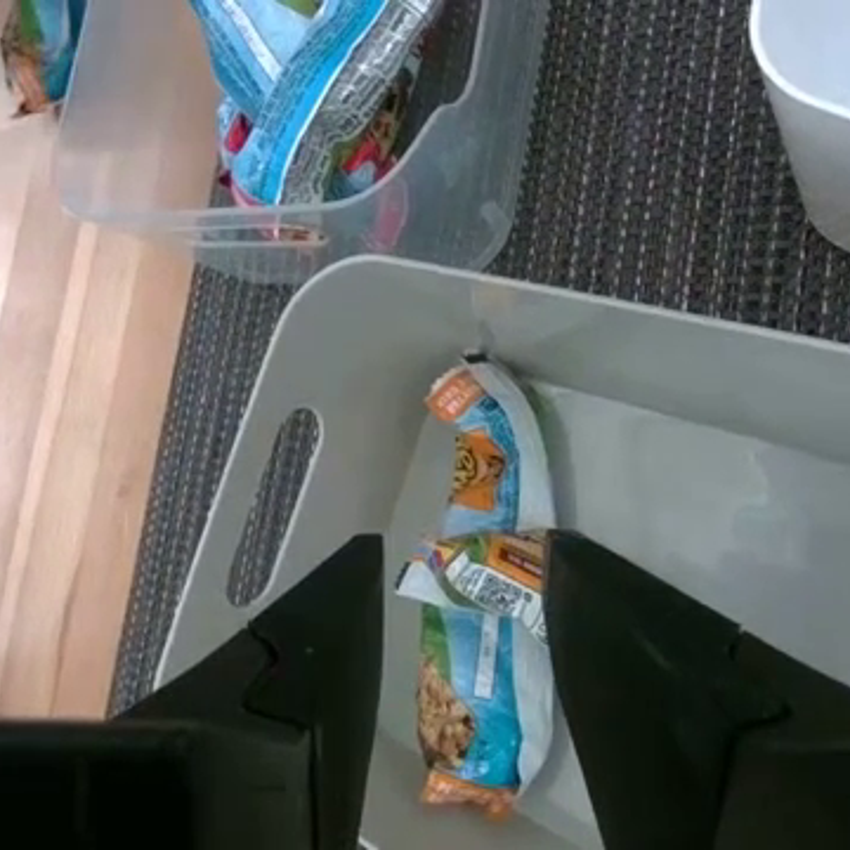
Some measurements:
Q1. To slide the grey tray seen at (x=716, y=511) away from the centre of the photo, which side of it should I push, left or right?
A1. Left

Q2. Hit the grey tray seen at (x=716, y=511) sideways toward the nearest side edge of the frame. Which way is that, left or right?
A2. Right

